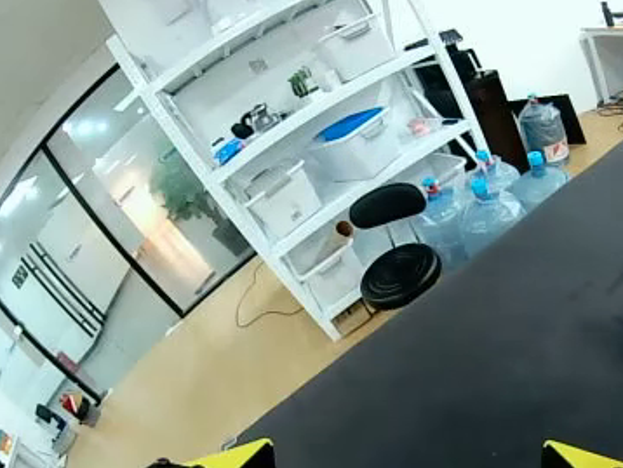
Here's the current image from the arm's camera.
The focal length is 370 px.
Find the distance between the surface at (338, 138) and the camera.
161.5 centimeters.
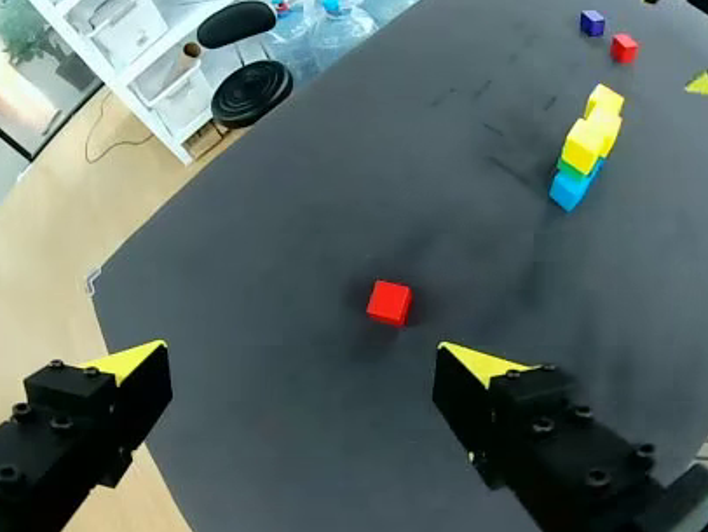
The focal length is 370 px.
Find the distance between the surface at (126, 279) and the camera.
43.7 centimeters.
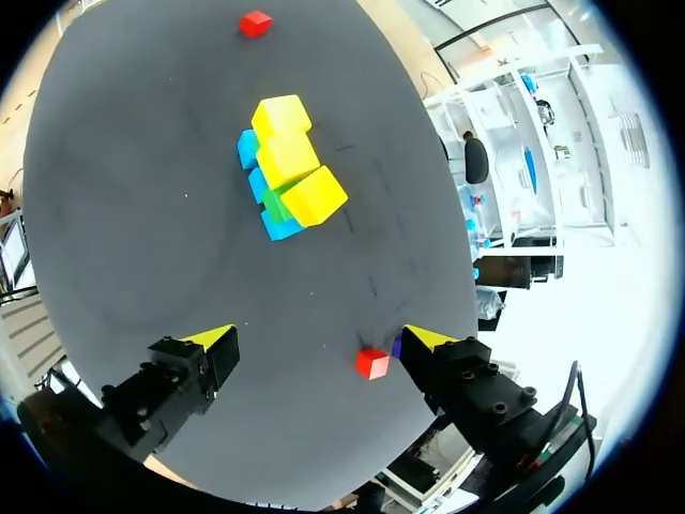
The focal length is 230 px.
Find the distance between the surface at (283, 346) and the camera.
22.4 centimeters.
